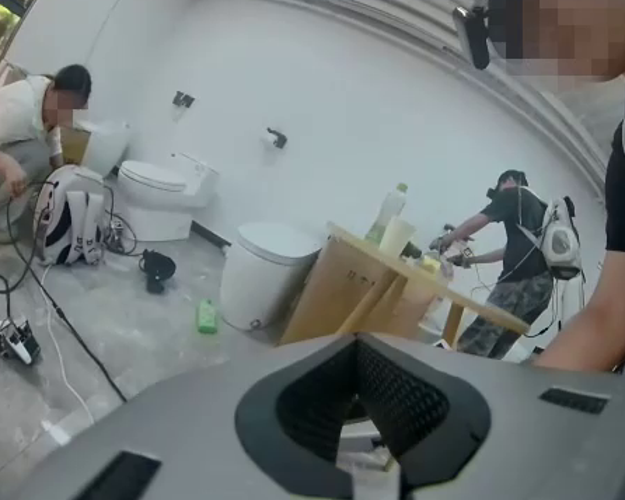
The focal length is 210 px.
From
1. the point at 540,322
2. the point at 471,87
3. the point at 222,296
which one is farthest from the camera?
the point at 540,322

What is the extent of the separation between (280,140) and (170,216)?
1.008 meters

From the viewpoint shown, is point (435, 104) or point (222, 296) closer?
point (222, 296)

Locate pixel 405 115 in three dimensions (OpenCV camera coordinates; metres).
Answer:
(0.754, -1.142, 1.456)

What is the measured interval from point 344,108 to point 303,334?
1682 mm

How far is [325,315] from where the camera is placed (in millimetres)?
960

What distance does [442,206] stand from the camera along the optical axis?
1.538m

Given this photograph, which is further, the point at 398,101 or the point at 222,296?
the point at 398,101

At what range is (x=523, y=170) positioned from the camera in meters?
1.339

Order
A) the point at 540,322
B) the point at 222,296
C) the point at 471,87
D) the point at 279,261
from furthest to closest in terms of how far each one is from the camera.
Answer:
the point at 540,322
the point at 471,87
the point at 222,296
the point at 279,261

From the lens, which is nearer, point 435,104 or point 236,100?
point 435,104

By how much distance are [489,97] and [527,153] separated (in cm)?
70.1

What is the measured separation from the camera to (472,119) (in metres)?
1.355

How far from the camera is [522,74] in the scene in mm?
815

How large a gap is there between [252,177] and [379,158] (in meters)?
1.058

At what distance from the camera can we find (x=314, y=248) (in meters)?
1.270

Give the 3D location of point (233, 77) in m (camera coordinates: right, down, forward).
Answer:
(-0.814, -1.558, 1.603)

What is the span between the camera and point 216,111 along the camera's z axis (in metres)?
1.675

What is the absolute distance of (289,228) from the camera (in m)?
1.495

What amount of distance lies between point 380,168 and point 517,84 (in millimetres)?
1498

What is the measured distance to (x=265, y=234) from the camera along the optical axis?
3.586 feet

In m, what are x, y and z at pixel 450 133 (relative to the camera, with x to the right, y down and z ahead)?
(1.173, -1.012, 1.418)

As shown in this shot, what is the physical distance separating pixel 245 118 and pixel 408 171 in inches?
58.18
